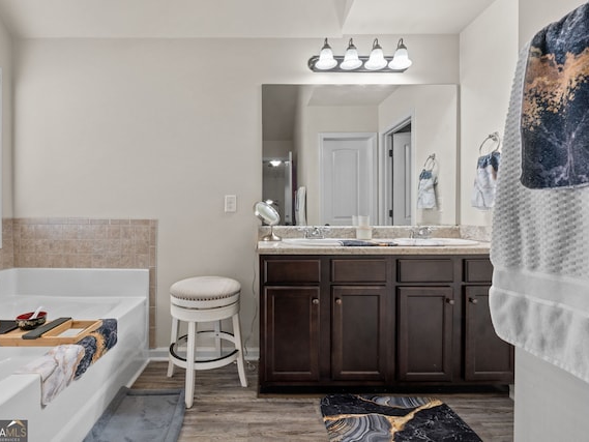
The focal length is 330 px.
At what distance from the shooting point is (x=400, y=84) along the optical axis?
247 centimetres

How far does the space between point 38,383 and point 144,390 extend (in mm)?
879

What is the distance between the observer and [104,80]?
2.43m

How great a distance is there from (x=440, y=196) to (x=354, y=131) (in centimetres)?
80

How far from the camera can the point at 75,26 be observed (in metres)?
2.37

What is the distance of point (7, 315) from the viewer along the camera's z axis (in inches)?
84.6

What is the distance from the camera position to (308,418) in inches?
69.7

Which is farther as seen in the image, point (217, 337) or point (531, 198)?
point (217, 337)

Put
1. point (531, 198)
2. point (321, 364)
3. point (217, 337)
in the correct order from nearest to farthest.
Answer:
point (531, 198)
point (321, 364)
point (217, 337)

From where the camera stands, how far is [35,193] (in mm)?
2458

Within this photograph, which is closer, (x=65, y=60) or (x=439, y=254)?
(x=439, y=254)

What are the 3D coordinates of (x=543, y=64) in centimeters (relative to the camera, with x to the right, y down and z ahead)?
(49, -31, 66)

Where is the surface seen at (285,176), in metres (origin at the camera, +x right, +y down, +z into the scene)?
(-0.07, -0.33, 2.47)

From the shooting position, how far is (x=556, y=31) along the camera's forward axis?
2.13 feet

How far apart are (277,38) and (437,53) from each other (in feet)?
3.91

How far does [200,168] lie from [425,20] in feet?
6.27

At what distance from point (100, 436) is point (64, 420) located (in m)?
0.24

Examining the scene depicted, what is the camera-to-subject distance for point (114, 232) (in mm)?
2459

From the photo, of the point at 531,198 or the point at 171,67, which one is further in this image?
the point at 171,67

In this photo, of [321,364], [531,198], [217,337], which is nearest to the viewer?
[531,198]

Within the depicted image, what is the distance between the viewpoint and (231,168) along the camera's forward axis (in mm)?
2476

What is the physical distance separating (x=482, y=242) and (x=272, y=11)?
6.95 feet

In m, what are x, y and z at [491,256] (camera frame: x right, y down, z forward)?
(0.47, 0.08, 0.80)
